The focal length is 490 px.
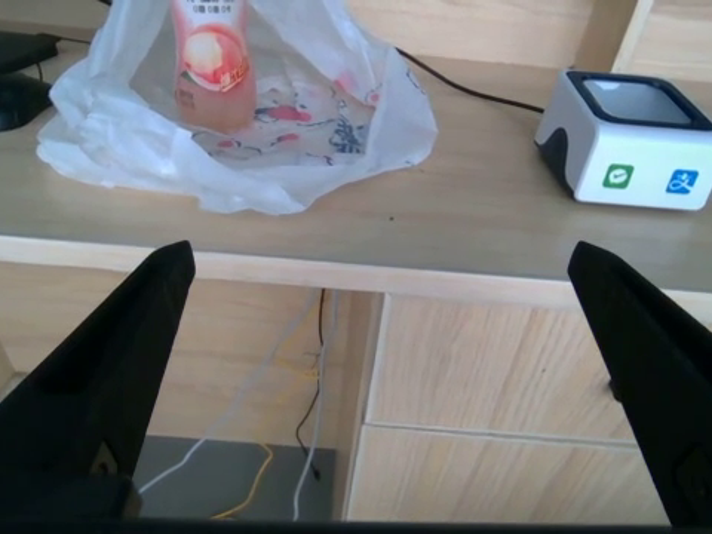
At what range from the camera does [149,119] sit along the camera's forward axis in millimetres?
264

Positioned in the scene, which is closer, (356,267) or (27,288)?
(356,267)

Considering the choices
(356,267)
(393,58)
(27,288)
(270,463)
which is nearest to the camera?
(356,267)

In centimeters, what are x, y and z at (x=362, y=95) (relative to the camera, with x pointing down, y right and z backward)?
(-16.0, 0.6, -45.7)

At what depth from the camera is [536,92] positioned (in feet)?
1.833

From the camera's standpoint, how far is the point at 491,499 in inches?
16.73

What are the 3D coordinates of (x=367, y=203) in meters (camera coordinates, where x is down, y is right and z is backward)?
(-0.042, 0.007, -0.328)

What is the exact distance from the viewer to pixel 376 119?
0.359m

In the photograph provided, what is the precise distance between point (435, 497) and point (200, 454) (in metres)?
0.843

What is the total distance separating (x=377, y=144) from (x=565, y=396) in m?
0.223

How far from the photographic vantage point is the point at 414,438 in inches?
14.80

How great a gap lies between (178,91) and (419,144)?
0.203m

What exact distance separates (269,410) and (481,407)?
0.801 metres

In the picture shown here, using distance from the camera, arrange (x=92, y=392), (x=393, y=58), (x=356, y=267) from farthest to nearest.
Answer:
1. (x=393, y=58)
2. (x=356, y=267)
3. (x=92, y=392)

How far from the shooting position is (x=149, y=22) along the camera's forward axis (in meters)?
0.385

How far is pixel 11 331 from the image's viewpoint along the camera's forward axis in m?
0.988

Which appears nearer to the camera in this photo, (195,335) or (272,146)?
(272,146)

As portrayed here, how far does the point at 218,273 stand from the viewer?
285 millimetres

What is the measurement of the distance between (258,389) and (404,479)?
0.675 meters

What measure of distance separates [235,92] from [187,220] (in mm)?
152

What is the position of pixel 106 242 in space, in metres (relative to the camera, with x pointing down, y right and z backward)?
(-0.014, -0.147, -0.281)

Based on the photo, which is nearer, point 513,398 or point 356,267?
point 356,267

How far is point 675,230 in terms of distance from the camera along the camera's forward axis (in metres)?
0.332
